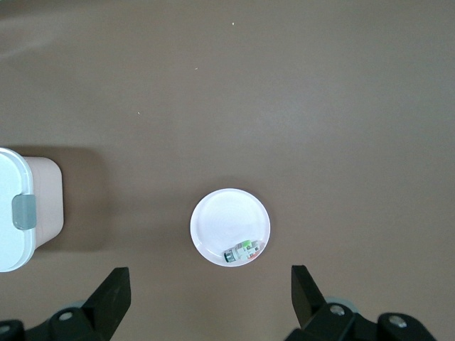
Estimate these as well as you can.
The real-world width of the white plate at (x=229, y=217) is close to 18.3 centimetres.
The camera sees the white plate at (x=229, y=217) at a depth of 64.2 centimetres.
